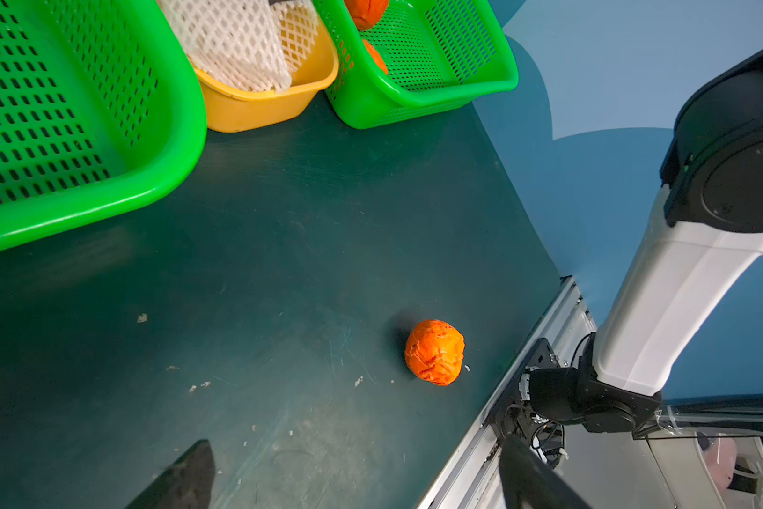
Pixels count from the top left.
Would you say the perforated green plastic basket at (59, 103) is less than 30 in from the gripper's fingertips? Yep
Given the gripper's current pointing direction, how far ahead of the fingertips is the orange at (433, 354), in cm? 16.9 cm
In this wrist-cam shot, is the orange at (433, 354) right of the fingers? Yep
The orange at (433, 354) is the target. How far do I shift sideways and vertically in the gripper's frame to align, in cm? Right: 7.2 cm / down: 12.7 cm
